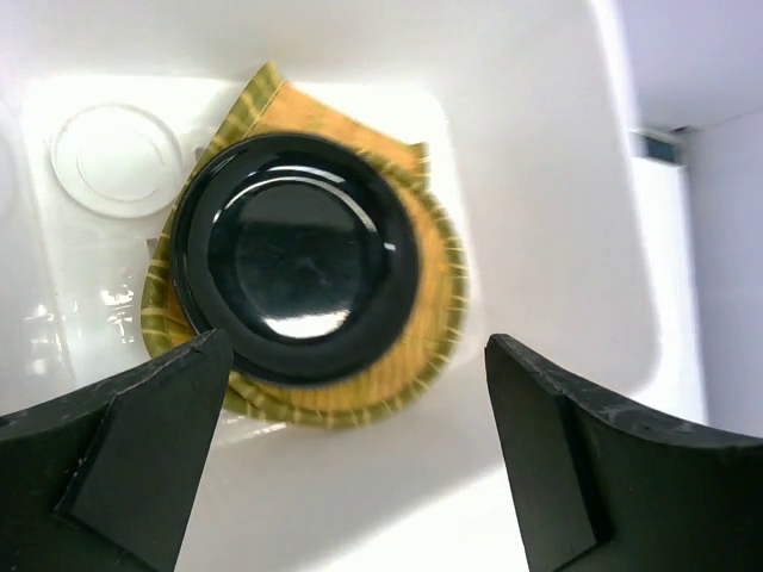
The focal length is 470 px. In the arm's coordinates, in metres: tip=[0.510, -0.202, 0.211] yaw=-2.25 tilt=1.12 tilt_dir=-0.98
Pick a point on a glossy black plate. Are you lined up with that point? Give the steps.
Glossy black plate: at (295, 253)
Spot straight below the gripper: (244, 349)
Gap right in the image ≈ 0.027 m
Gap up in the image ≈ 0.057 m
Image right, in the arm's axes = (cos(yaw), sin(yaw)) = (cos(-2.25), sin(-2.25)) = (-0.628, -0.778)
Image up, in the arm's axes = (-sin(yaw), cos(yaw)) = (0.778, -0.628)
Move = gap right × image right + gap up × image up = 0.027 × (-0.628, -0.778) + 0.057 × (0.778, -0.628) = (0.027, -0.057) m
Target = tip + move = (0.510, -0.202) + (0.027, -0.057) = (0.537, -0.259) m
Length of the move = √(0.027² + (-0.057)²) = 0.063 m
Lined up (within 0.02 m)? 0.063 ≥ 0.02, so no
